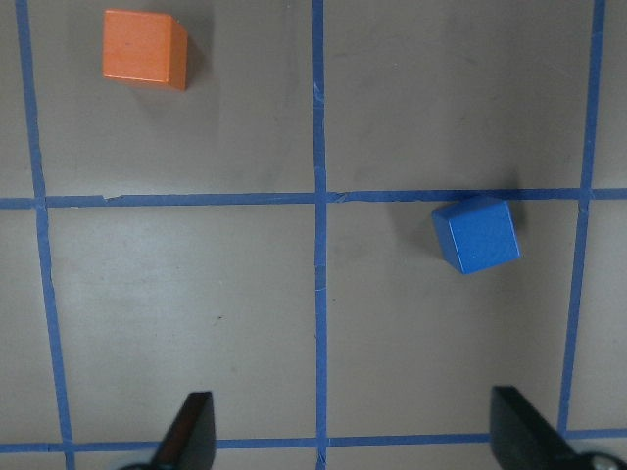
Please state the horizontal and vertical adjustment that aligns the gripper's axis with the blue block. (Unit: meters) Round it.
right: 0.11, up: 0.04
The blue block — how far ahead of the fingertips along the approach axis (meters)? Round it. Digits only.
0.20
